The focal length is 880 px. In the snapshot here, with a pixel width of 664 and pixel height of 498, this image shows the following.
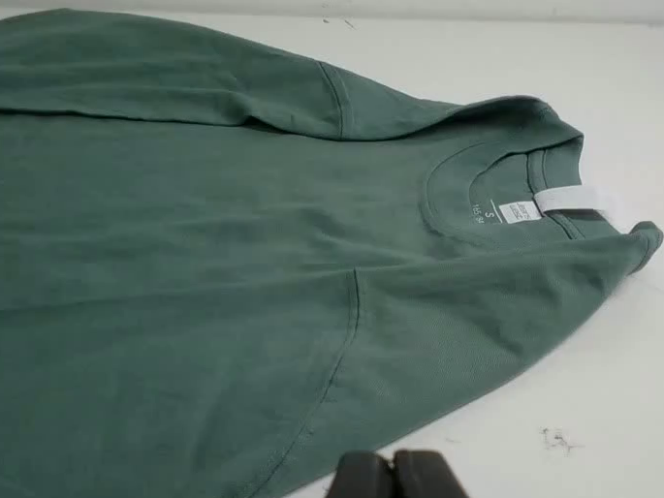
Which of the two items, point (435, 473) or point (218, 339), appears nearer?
point (435, 473)

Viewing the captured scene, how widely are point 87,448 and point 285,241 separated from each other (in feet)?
0.537

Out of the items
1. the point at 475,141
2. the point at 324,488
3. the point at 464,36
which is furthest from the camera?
the point at 464,36

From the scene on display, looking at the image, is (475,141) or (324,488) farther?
(475,141)

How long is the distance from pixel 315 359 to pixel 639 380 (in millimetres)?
139

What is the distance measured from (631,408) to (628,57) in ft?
1.456

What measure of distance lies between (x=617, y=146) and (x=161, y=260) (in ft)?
1.027

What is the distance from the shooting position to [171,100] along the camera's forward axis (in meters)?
0.576

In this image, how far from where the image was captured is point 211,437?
0.332m

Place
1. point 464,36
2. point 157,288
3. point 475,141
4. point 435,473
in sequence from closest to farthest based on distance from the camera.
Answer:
point 435,473 < point 157,288 < point 475,141 < point 464,36

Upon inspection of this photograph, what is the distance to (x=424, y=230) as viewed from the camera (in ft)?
1.540

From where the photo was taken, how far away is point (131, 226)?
0.452 m

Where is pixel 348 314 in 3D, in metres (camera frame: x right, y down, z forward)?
(0.008, 0.030, 0.405)

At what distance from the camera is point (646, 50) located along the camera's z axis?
0.738 m

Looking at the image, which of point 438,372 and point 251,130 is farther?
point 251,130

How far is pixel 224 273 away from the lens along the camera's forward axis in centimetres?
42.7

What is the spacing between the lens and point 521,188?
511 millimetres

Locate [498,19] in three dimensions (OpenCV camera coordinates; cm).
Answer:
(14.8, -20.3, 78.6)

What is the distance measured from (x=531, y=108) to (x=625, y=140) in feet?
0.257

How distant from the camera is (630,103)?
637 mm

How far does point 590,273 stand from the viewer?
1.366ft

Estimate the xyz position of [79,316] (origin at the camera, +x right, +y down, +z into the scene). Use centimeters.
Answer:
(-11.1, 3.0, 39.2)

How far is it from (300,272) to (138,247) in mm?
82
